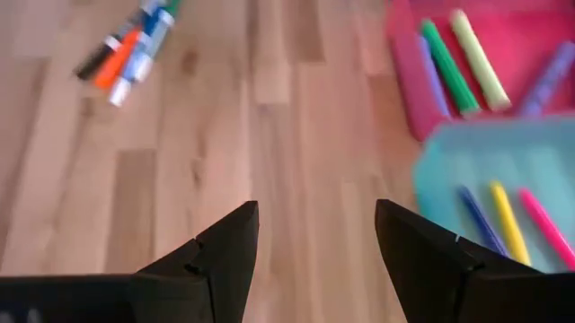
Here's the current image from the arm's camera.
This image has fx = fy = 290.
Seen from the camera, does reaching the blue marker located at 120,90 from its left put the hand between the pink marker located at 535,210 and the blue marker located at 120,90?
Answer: No
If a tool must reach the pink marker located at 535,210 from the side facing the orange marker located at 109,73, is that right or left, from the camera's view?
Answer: Left
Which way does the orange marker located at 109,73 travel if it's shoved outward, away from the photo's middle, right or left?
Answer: Left
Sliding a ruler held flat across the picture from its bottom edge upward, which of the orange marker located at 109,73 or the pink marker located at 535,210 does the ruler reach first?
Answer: The pink marker
